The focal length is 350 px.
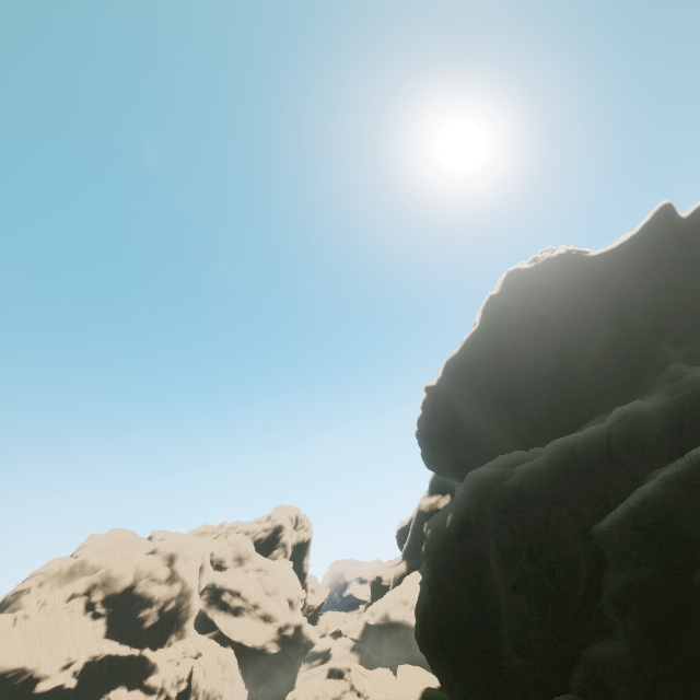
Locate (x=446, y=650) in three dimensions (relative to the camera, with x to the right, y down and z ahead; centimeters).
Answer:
(712, 2208, 2573)

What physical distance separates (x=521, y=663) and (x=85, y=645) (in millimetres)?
74205

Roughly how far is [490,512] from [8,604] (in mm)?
86301

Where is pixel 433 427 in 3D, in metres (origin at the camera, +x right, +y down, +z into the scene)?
(13.19, 12.16, 55.19)

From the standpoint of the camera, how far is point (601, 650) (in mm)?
19406

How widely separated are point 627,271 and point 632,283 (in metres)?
1.45

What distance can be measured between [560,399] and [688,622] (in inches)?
957

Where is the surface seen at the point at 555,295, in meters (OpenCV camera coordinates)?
(23.49, -6.20, 40.09)

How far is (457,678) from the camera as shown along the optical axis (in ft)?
82.4

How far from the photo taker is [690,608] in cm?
1552

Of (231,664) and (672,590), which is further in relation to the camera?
(231,664)

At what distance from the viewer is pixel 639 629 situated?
53.9 feet

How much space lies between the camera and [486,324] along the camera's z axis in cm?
4531

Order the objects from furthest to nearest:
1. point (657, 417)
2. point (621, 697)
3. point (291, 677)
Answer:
point (291, 677), point (657, 417), point (621, 697)

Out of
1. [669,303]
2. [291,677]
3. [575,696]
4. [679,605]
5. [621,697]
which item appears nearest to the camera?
[679,605]

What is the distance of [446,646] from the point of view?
25781 mm

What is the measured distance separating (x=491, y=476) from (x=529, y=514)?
417 cm

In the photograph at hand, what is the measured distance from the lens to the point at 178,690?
5962 cm

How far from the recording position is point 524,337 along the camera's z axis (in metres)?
40.4

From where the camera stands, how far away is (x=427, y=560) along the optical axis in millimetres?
28156

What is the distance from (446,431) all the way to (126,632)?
2685 inches

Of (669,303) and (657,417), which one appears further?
(669,303)

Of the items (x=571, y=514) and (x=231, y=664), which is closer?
(x=571, y=514)
